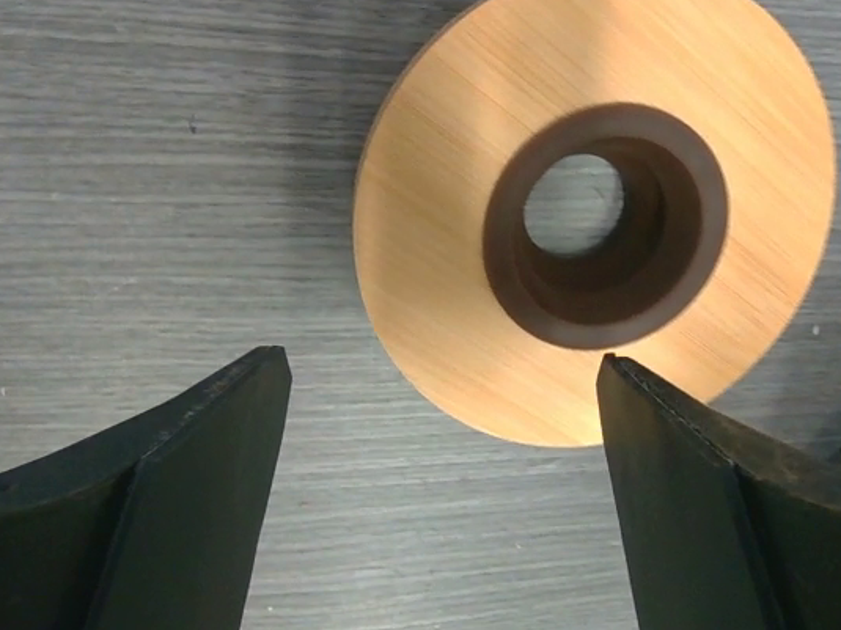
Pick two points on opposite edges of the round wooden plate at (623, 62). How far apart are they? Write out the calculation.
True size ~ 11.6 cm
Edge pixels: (362, 288), (825, 109)
Apparent size = sqrt((825 - 362)**2 + (288 - 109)**2) = 496 px
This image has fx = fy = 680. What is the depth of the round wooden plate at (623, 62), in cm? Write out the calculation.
Depth = focal length * true size / apparent size = 680 * 11.6 / 496 = 15.9 cm
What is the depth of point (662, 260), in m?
0.174
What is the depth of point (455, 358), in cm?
16.7
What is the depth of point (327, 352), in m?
0.190
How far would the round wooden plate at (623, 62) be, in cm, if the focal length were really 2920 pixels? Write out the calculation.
Depth = focal length * true size / apparent size = 2920 * 11.6 / 496 = 68.3 cm
